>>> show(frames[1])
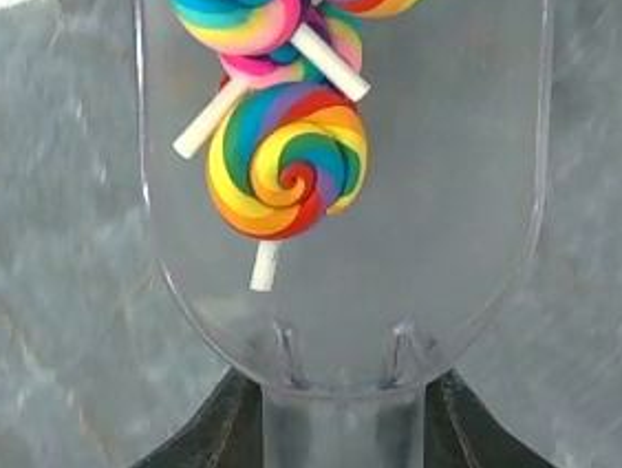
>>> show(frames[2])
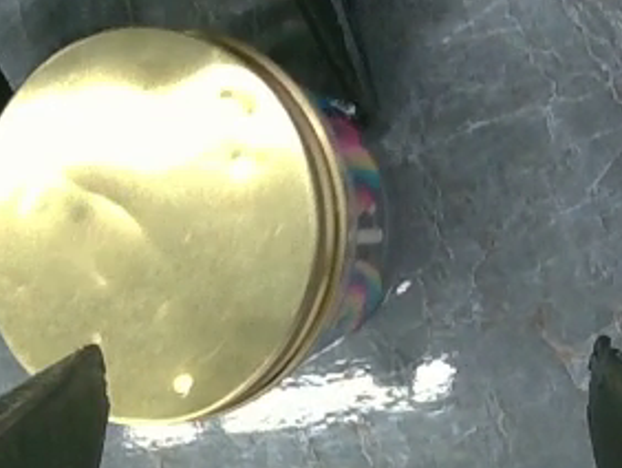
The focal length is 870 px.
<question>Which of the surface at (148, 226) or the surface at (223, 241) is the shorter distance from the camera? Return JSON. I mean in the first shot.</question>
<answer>{"value": "surface at (223, 241)"}</answer>
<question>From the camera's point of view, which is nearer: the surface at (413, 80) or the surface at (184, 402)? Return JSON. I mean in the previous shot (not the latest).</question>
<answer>{"value": "surface at (413, 80)"}</answer>
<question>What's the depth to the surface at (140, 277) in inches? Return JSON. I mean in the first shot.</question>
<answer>{"value_in": 11}</answer>
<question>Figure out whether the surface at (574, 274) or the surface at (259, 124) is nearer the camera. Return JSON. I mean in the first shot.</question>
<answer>{"value": "surface at (259, 124)"}</answer>
